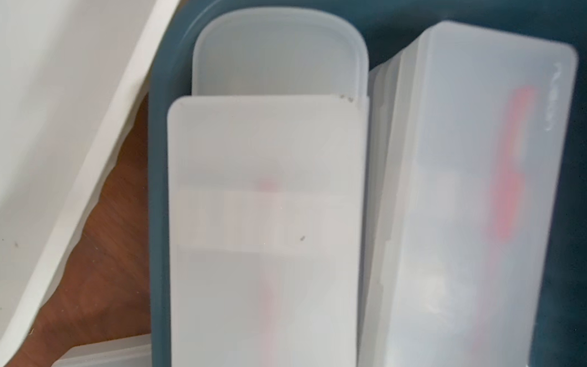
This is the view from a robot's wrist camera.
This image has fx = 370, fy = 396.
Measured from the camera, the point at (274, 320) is 14.2 centimeters away.
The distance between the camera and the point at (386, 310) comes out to 16.8 centimeters.
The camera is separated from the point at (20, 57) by 19.6 centimeters.
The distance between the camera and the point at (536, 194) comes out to 18.0 centimeters.
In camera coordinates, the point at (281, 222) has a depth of 14.0 centimeters.
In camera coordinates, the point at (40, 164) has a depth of 20.0 centimeters.
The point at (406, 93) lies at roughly 17.5 centimeters from the camera.
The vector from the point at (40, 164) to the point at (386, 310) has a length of 19.9 centimeters.
